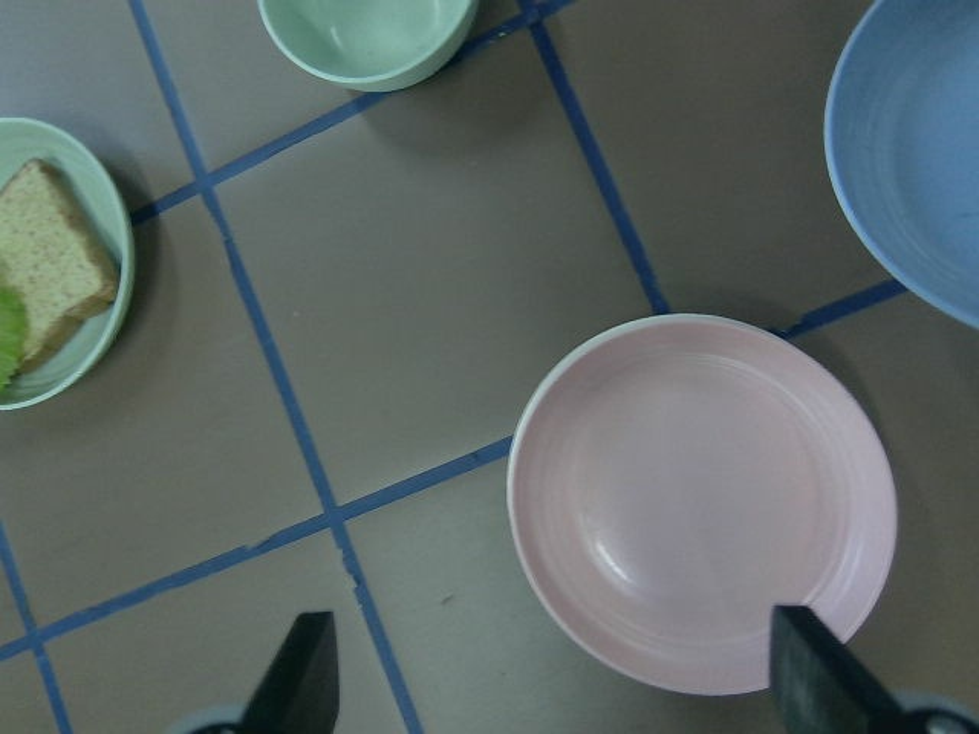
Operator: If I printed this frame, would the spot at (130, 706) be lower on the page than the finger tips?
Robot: Yes.
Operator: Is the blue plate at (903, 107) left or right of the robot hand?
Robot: Right.
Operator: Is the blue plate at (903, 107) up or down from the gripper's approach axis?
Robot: Up.
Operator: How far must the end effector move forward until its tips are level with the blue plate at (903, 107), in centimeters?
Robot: 25.5 cm.
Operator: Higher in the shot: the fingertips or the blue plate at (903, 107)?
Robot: The blue plate at (903, 107).
